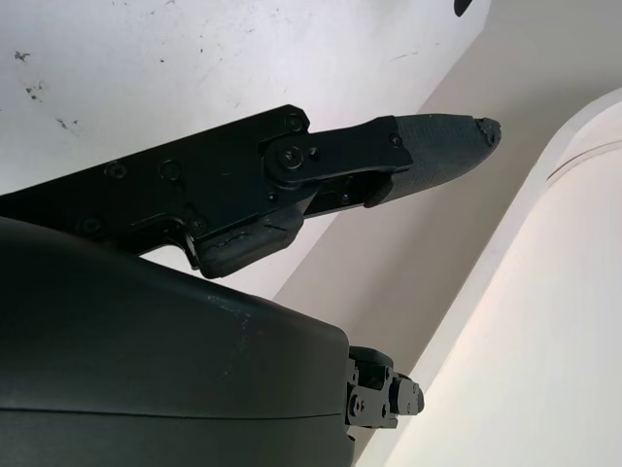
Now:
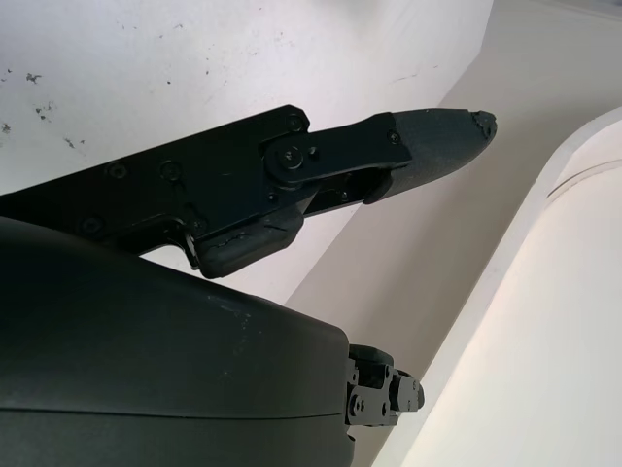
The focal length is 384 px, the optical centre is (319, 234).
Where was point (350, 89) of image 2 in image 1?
[349, 68]
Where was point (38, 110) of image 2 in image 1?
[28, 90]
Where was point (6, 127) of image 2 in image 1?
out of view
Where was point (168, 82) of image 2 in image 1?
[161, 60]
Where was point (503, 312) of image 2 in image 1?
[501, 293]
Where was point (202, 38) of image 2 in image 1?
[195, 14]
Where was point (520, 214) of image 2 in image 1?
[520, 195]
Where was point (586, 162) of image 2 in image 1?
[589, 143]
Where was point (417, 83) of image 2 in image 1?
[418, 61]
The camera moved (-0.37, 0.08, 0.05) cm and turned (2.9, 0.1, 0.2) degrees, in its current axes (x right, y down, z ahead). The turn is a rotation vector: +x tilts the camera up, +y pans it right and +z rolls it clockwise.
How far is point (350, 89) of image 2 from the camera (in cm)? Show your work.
Match in image 1: (349, 68)
Lens distortion: small
Corrected for the turn = (349, 68) rotated by (-2.9, -0.1, -0.2) degrees = (347, 91)
Parallax in x = 347 - 350 = -3 px, too small to triangulate
Depth ≈ 47.1 cm
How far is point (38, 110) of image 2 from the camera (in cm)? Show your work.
Match in image 1: (28, 90)
Lens distortion: small
Corrected for the turn = (28, 90) rotated by (-2.9, -0.1, -0.2) degrees = (32, 113)
Parallax in x = 32 - 38 = -6 px, too small to triangulate
Depth ≈ 20.6 cm
